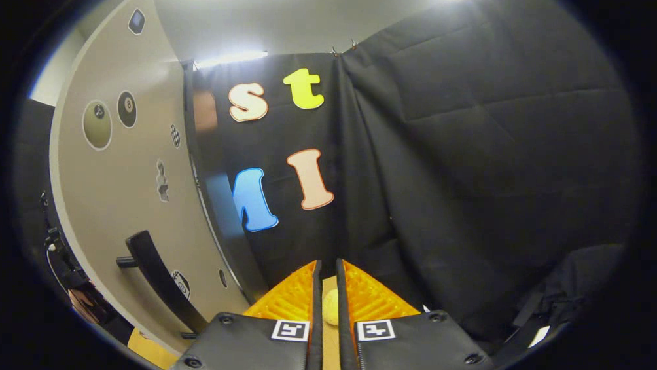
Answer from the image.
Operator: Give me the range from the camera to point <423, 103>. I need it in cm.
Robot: about 25.2 centimeters
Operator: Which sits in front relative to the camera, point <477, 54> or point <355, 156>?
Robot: point <477, 54>
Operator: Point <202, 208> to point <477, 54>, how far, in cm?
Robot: about 36.1 centimeters
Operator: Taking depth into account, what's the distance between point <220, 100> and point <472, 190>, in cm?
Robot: about 39.5 centimeters
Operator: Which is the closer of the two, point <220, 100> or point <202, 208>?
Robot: point <202, 208>
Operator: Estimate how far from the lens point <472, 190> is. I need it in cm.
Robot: about 22.9 centimeters
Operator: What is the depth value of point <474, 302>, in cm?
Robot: about 23.0 centimeters
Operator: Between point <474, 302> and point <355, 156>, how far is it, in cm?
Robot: about 35.7 centimeters
